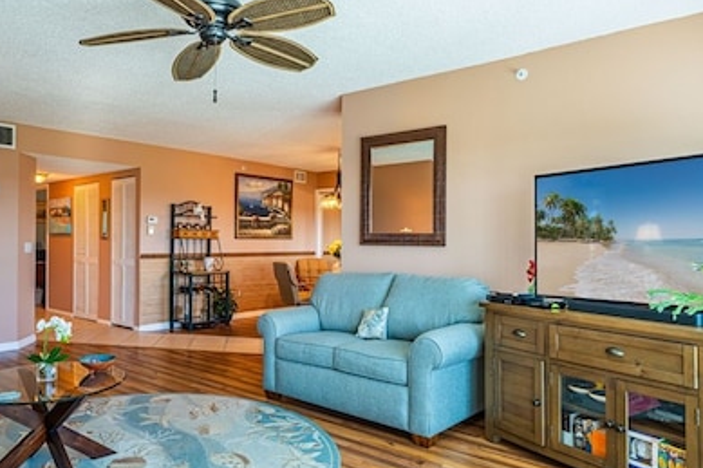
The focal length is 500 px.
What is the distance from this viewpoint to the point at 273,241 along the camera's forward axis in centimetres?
833

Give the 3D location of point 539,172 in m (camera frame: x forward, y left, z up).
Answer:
(3.71, -1.26, 0.42)

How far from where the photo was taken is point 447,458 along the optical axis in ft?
9.85

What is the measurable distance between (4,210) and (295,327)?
11.9ft

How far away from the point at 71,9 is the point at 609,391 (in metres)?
3.52

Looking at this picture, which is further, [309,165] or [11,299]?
[309,165]

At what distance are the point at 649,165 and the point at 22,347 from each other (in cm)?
597

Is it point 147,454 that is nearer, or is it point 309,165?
point 147,454

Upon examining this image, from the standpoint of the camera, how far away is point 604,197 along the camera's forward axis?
10.0 ft

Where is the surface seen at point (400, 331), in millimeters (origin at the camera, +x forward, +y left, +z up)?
(3796, -327, -723)

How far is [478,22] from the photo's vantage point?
317cm

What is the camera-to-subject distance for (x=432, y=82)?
4.17m

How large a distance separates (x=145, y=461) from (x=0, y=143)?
4.18 m

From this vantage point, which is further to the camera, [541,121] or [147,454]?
[541,121]

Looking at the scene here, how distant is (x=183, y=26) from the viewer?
3.00 meters

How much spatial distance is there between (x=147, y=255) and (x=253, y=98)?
10.3 feet

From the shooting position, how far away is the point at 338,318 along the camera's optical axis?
4.11 meters

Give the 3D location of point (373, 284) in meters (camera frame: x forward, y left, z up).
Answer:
(4.10, -0.14, -0.41)

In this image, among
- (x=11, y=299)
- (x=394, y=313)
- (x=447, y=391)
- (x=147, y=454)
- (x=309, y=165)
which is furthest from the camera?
(x=309, y=165)

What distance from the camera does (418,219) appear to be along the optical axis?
4.25m

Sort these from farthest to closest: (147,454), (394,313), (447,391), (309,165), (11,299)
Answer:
(309,165) > (11,299) > (394,313) > (447,391) > (147,454)

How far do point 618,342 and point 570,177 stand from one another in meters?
1.01

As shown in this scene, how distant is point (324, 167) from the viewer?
8.82 m
